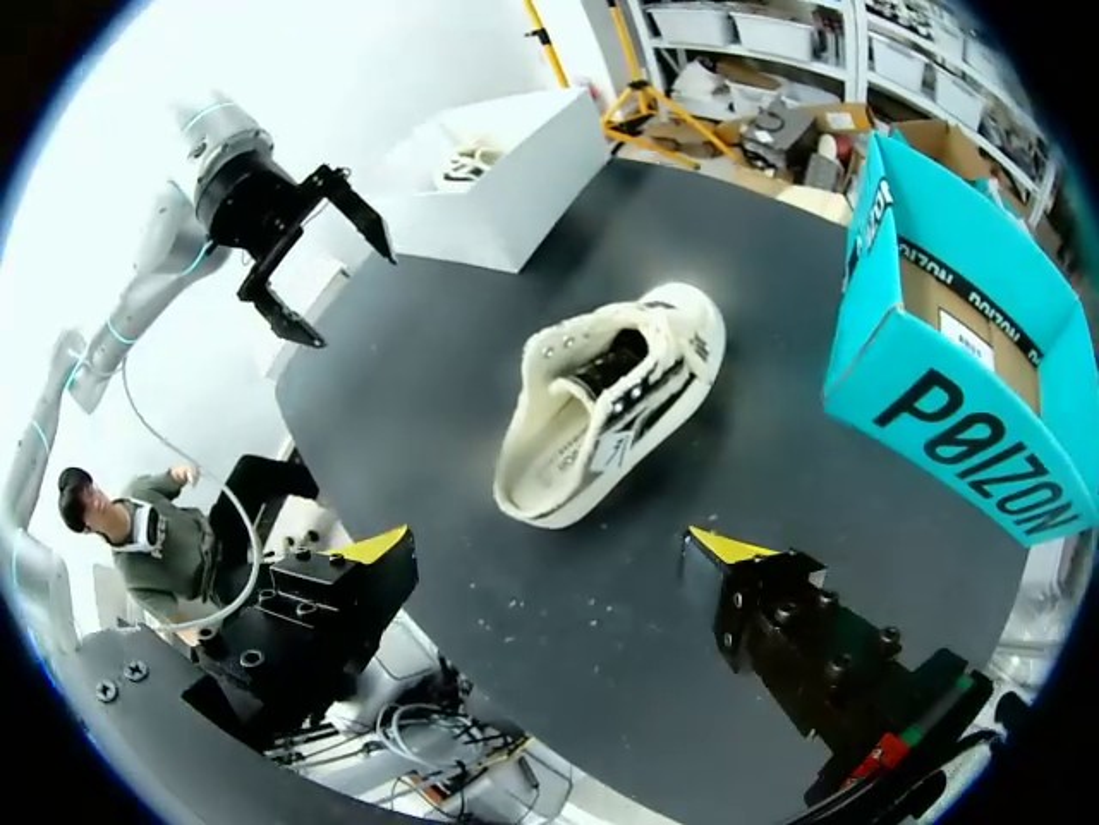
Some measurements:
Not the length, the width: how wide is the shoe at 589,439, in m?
0.13
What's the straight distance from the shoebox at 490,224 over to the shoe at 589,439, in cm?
28
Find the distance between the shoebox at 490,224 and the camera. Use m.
0.37
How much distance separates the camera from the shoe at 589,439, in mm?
240
